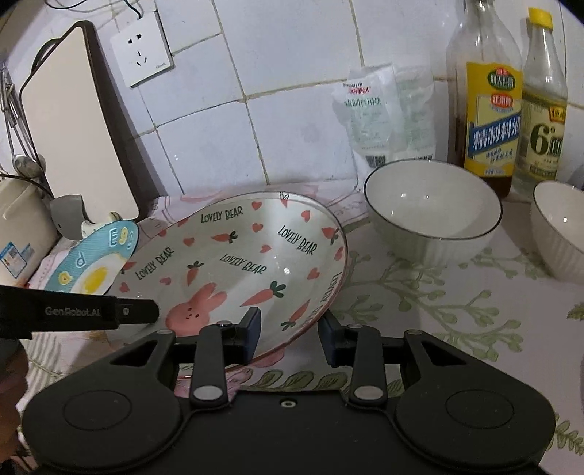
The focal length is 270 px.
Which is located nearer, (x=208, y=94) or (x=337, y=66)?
(x=337, y=66)

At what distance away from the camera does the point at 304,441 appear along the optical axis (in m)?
0.04

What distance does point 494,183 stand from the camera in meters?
0.23

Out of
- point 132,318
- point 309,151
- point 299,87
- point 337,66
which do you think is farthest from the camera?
point 309,151

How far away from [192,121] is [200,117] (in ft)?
0.05

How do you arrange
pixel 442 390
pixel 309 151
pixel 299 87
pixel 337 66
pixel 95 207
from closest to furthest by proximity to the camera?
1. pixel 442 390
2. pixel 337 66
3. pixel 299 87
4. pixel 309 151
5. pixel 95 207

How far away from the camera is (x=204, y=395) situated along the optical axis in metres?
0.06

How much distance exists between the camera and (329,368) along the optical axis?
0.16 m

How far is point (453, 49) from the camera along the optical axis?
186mm

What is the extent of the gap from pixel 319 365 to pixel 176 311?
119 millimetres

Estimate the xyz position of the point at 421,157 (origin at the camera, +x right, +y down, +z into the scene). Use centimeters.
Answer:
(14.3, -10.1, 25.3)

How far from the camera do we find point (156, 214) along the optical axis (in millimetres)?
381

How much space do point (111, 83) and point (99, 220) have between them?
0.24m

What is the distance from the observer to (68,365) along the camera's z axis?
0.20 metres

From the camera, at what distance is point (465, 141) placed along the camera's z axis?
22.4 centimetres

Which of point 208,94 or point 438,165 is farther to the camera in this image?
point 208,94

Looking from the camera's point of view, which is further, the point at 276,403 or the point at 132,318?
the point at 132,318

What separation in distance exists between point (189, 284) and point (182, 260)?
0.083ft

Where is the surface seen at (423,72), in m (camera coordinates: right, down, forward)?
(0.142, -0.187, 0.211)

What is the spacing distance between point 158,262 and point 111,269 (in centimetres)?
14.7

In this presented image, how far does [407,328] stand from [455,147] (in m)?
0.22

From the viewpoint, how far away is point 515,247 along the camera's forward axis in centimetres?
18.9

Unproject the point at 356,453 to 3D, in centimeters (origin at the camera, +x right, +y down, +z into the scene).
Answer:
(1.3, 3.8, 3.9)
